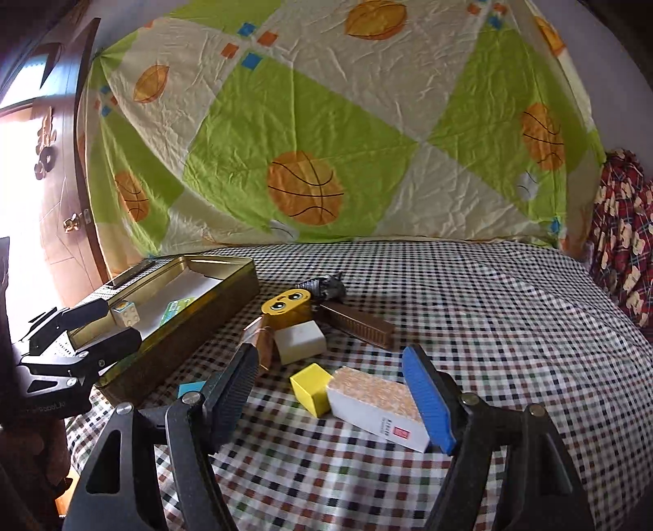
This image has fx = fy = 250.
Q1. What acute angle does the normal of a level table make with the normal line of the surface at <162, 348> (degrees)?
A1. 90

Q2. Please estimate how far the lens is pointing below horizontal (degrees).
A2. 23

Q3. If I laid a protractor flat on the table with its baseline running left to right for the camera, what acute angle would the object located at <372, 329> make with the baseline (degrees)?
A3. 42

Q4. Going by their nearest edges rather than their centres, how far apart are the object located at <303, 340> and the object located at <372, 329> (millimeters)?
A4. 23

